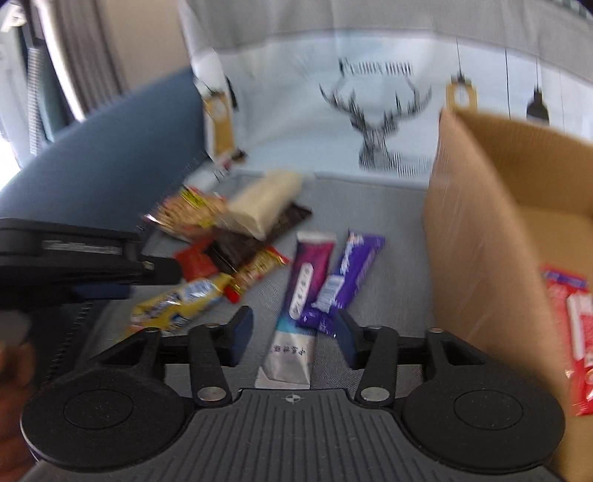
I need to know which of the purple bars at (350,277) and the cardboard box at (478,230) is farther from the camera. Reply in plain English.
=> It's the purple bars.
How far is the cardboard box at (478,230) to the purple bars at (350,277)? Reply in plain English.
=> 119mm
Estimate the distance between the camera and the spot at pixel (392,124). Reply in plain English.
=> Somewhere near 410mm.
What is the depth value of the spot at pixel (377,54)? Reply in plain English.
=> About 372mm.
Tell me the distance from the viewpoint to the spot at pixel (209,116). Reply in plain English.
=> Depth: 382mm.
